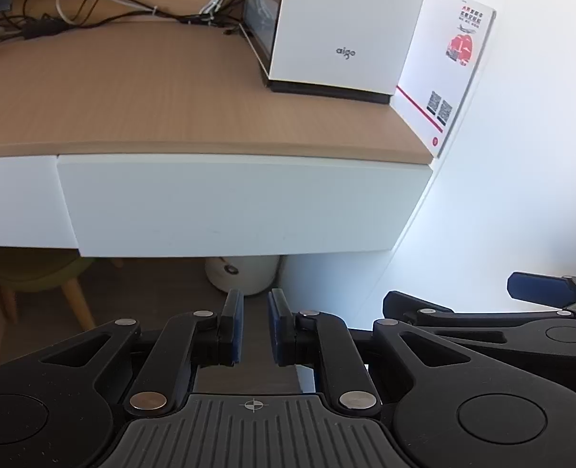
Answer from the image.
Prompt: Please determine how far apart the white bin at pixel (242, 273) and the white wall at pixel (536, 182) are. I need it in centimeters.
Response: 89.3 centimetres

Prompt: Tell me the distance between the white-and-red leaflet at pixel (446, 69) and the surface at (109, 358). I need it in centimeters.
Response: 47.5 centimetres

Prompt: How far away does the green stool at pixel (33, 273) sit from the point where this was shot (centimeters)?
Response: 69.9 centimetres

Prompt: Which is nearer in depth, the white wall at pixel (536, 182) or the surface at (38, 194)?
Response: the white wall at pixel (536, 182)

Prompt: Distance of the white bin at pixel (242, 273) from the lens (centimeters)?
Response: 107.8 centimetres

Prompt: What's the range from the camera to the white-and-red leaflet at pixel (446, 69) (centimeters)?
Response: 39.5 centimetres

